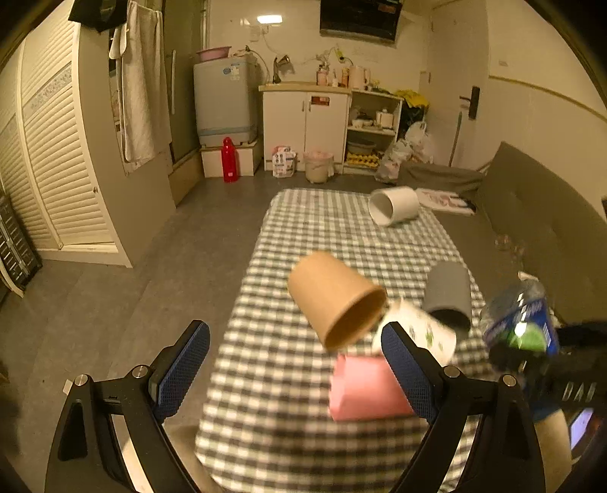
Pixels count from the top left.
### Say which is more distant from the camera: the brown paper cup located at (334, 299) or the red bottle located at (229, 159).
red bottle

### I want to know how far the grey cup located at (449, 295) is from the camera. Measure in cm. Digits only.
22.7

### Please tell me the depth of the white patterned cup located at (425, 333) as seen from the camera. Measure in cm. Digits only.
19.9

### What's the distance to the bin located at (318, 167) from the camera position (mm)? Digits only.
1713

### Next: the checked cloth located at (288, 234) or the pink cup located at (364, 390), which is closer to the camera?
pink cup

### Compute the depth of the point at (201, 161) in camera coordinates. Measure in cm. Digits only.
185.5

